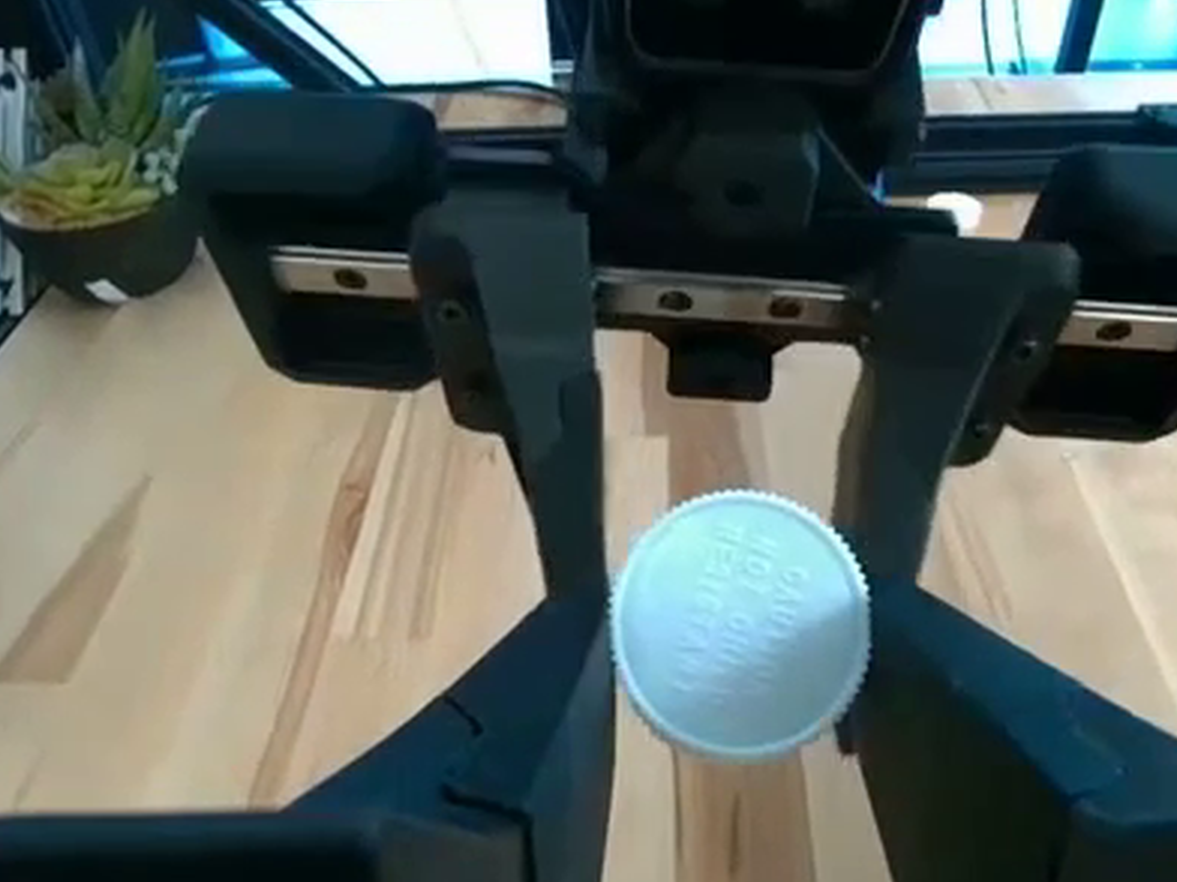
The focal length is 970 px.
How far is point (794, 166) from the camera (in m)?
0.167
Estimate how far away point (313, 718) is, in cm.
34.5
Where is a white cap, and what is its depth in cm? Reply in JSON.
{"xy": [737, 619], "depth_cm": 9.4}
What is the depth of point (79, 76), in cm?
51.8
